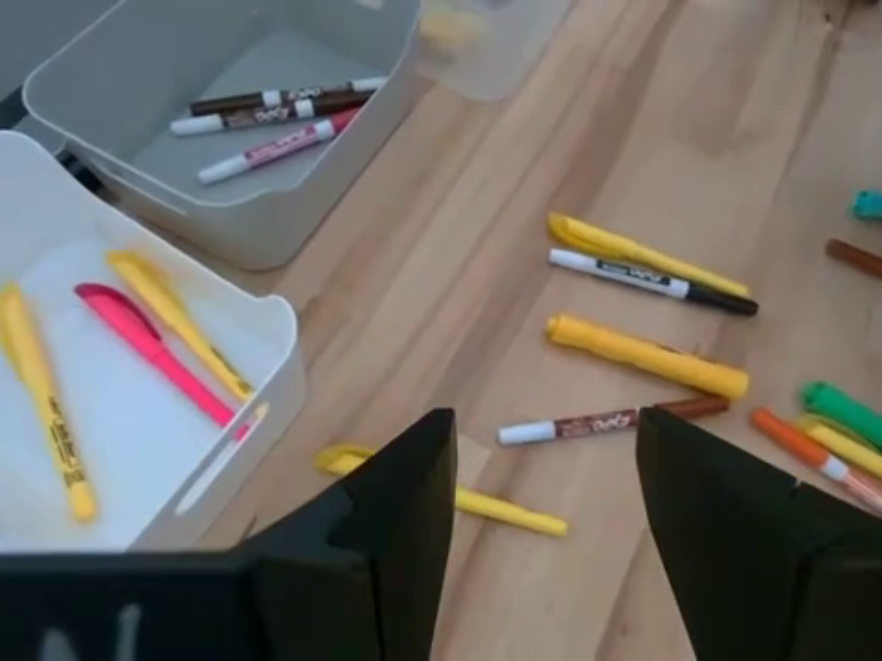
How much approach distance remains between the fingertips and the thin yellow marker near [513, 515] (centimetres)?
16.5 cm
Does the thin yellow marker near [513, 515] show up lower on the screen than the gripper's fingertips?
yes
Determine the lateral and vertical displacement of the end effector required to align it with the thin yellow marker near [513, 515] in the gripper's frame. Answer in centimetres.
0.2 cm left, 13.9 cm down
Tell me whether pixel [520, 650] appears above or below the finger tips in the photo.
below
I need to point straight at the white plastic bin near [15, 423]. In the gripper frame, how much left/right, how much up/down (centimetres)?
25.9 cm left, 9.1 cm down
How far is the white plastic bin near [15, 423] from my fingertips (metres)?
0.324 m
